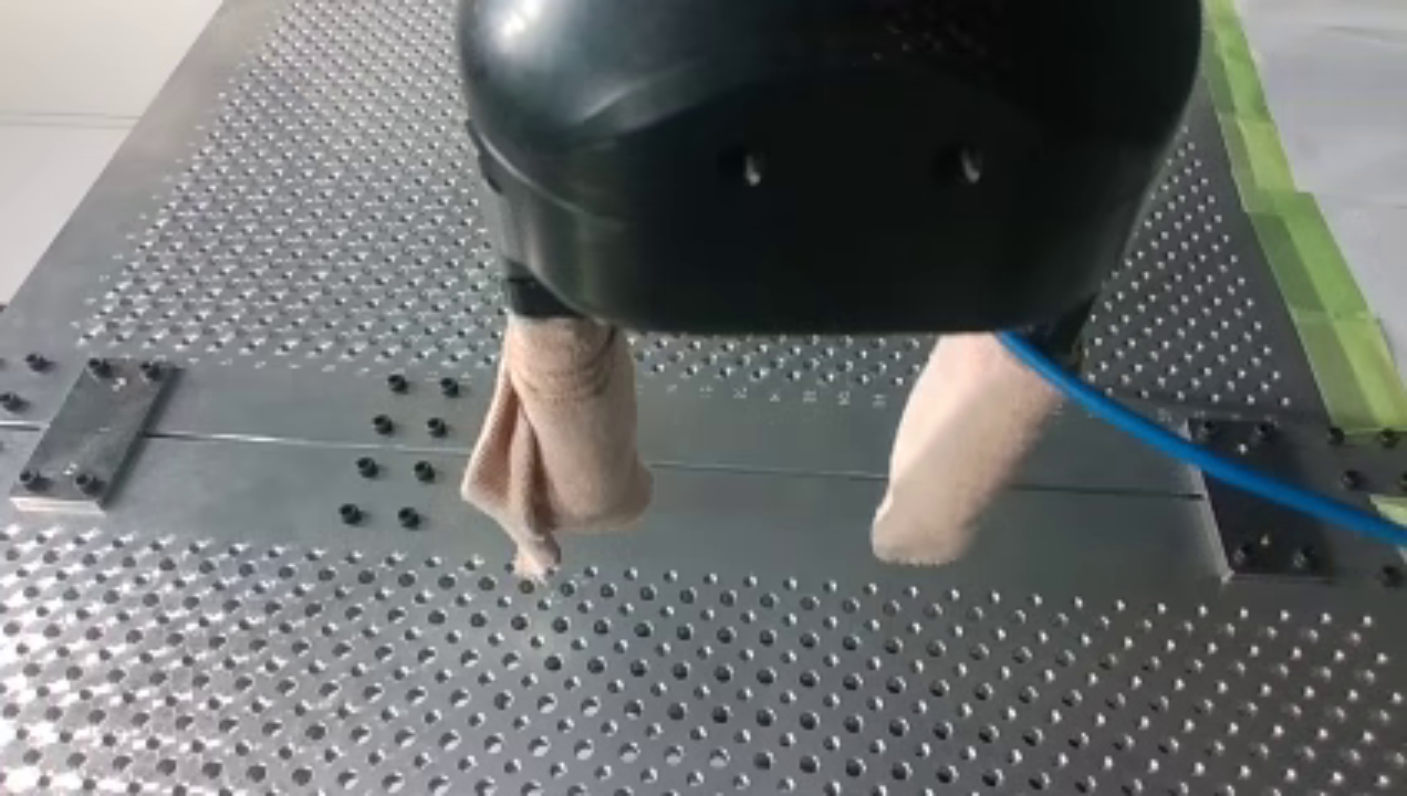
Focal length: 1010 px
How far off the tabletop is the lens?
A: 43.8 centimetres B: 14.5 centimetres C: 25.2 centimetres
A
